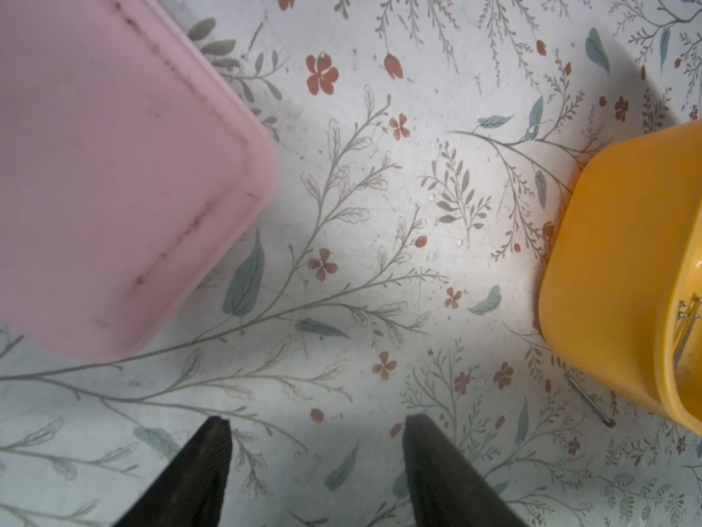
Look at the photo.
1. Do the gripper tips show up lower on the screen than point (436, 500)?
No.
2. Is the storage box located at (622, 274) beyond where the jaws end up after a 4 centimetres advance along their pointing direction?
Yes.
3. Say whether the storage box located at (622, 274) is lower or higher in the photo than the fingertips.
Higher.
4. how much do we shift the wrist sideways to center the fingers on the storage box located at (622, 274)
15.7 centimetres to the right.
